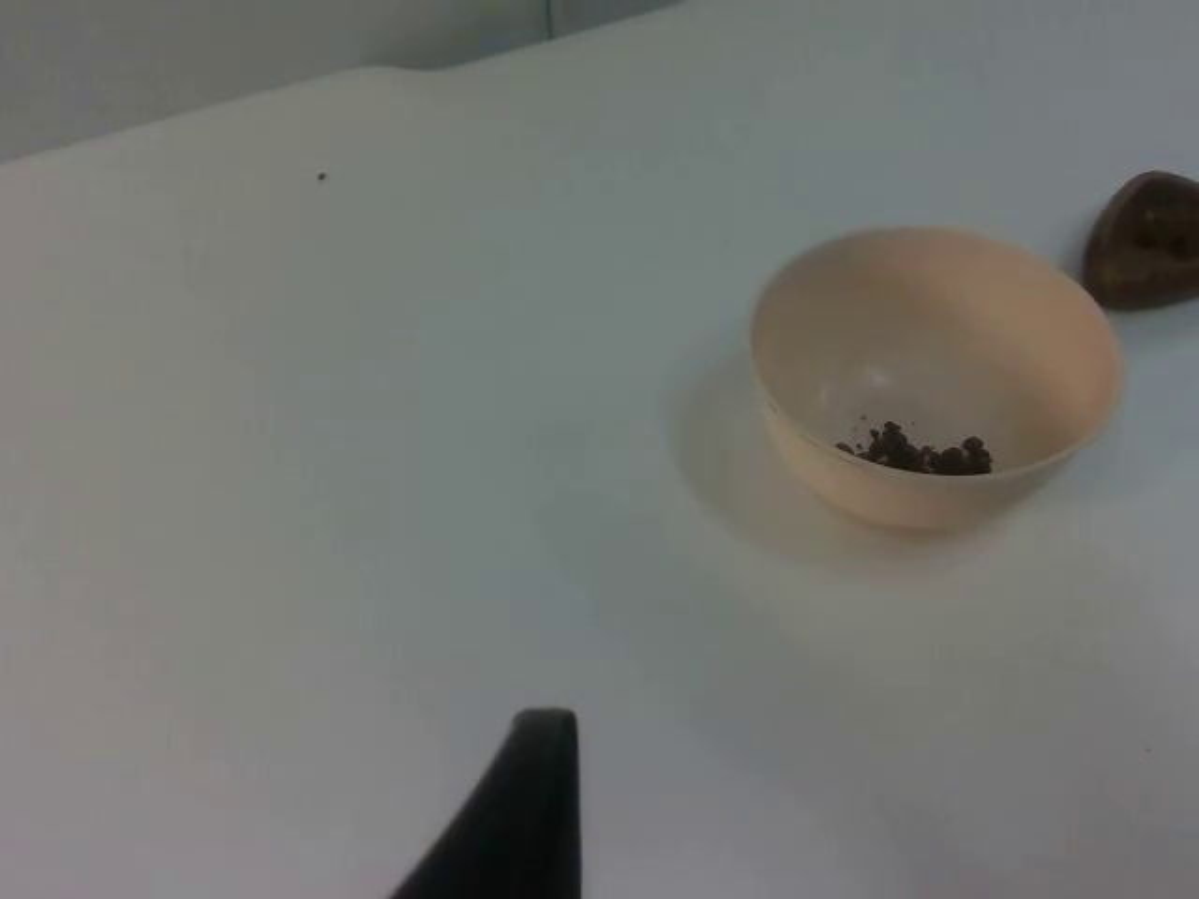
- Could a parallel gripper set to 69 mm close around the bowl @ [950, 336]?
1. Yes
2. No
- 2
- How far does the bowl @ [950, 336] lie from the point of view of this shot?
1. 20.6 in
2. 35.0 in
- 1
